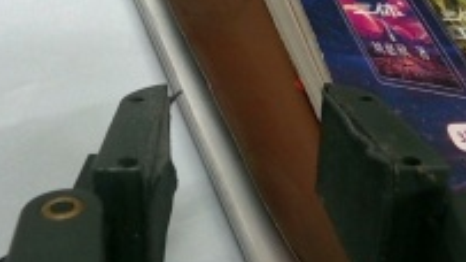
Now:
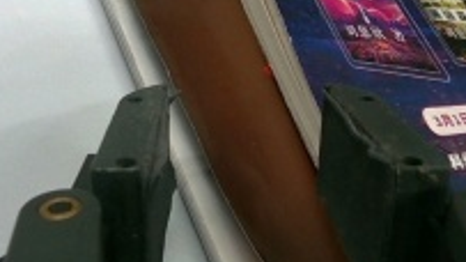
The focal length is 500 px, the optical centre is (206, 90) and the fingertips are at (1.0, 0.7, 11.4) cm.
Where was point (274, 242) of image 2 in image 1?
[310, 249]
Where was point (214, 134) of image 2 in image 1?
[253, 145]
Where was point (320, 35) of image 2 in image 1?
[349, 52]
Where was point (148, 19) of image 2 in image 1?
[189, 34]
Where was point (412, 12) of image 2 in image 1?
[435, 31]
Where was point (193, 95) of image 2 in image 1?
[233, 107]
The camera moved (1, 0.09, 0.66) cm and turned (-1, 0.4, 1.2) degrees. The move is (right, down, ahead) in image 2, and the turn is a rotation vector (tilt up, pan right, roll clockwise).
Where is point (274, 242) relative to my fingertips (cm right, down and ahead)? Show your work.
Same point in image 1: (310, 249)
Lens distortion: small
Without the rotation = (310, 249) rotated by (1, -0.4, -1.2) degrees = (309, 237)
Parallax in x = 309 - 274 = 35 px
Pixels from centre = 309 - 206 = 103 px
Depth = (focal length * move right - pixels from centre * move ahead) / parallax = (500 * 1 - 103 * 0.66) / 35 = (500 - 67.98) / 35 = 432.02 / 35 = 12.3 cm
Right of the camera = (x - centre x) * depth / focal length = (274 - 206) * 12.3 / 500 = 1.7 cm
Down from the camera = (y - centre y) * depth / focal length = (242 - 90) * 12.3 / 500 = 3.7 cm
Offset = (right, down, depth) - fingertips = (1.7, 3.7, 12.3) - (1.0, 0.7, 11.4) = (0.7, 3.0, 0.9) cm
Would the fingertips close on that exact spot? no
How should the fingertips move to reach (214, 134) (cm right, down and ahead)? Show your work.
Same point in image 1: (253, 145)
Lens distortion: small
Without the rotation = (253, 145) rotated by (1, -0.4, -1.2) degrees = (250, 135)
Parallax in x = 250 - 214 = 36 px
Pixels from centre = 250 - 206 = 44 px
Depth = (focal length * move right - pixels from centre * move ahead) / parallax = (500 * 1 - 44 * 0.66) / 36 = (500 - 29.04) / 36 = 470.96 / 36 = 13.1 cm
Right of the camera = (x - centre x) * depth / focal length = (214 - 206) * 13.1 / 500 = 0.2 cm
Down from the camera = (y - centre y) * depth / focal length = (134 - 90) * 13.1 / 500 = 1.2 cm
Offset = (right, down, depth) - fingertips = (0.2, 1.2, 13.1) - (1.0, 0.7, 11.4) = (-0.8, 0.5, 1.7) cm
Would the fingertips close on that exact spot? no
